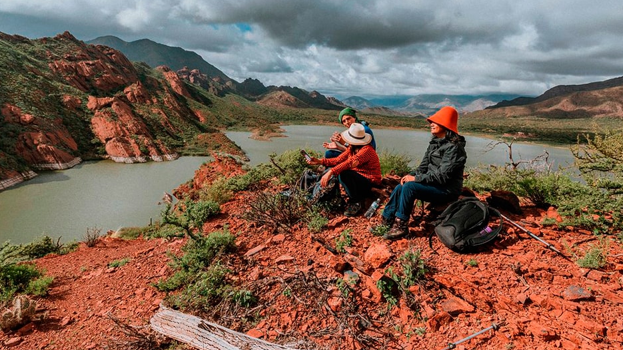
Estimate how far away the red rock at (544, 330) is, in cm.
210.5
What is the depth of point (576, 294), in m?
2.38
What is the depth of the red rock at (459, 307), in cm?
242.2
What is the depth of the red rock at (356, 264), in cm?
303.5
